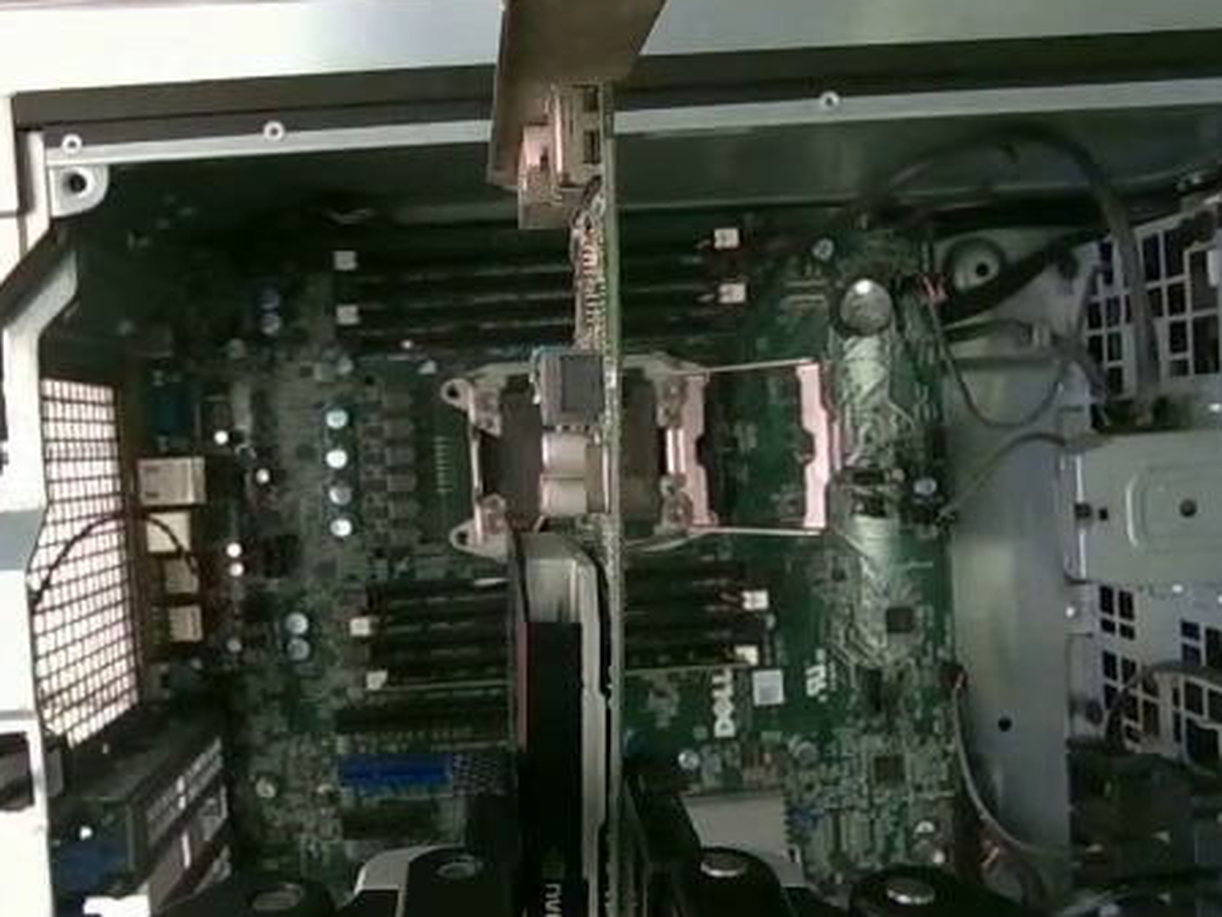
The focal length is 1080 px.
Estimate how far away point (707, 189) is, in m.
0.387
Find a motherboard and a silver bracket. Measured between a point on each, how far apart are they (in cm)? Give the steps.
Motherboard: pixel (350, 367), depth ≈ 40.6 cm
Silver bracket: pixel (1190, 503), depth ≈ 34.0 cm
Difference across the image ≈ 28.4 cm
Depth difference = 40.6 − 34.0 = 6.6 cm
Total distance = √(difference across the image² + depth difference²) = √(28.4² + 6.6²) = 29.2 cm
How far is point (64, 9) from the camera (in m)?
0.427
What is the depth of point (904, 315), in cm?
41.7
